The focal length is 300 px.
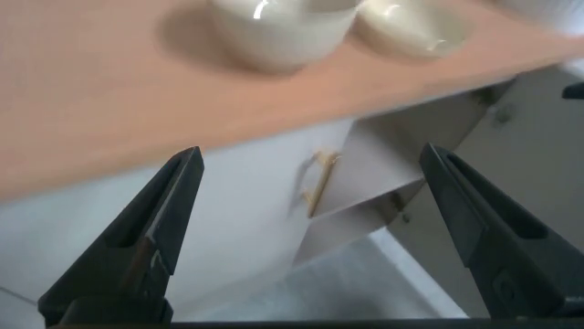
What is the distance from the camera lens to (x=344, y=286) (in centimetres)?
91.2

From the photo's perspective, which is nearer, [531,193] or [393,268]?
[531,193]

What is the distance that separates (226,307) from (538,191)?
0.764 m

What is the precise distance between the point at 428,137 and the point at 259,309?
24.92 inches

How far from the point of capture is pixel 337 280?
3.013 feet

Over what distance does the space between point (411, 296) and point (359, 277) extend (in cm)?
17.5

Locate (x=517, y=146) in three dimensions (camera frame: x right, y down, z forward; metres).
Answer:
(0.395, -0.038, 0.515)

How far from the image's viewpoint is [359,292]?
91.1cm

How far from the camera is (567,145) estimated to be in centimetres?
46.0

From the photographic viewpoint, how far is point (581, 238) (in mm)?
505

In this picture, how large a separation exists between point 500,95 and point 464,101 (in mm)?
69

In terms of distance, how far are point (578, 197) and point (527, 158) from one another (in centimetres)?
9.2

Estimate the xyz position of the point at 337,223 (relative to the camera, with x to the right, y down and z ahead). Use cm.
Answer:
(13.7, 16.7, 90.7)

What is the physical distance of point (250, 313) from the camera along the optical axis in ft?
2.690

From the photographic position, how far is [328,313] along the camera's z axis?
0.864 meters

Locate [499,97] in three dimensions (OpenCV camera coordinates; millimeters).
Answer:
(359, -123, 509)

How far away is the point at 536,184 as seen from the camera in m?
0.518

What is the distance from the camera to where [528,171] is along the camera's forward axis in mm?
518

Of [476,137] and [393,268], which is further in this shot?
[393,268]

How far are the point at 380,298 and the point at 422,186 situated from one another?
403mm

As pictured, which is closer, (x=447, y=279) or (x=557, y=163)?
(x=557, y=163)
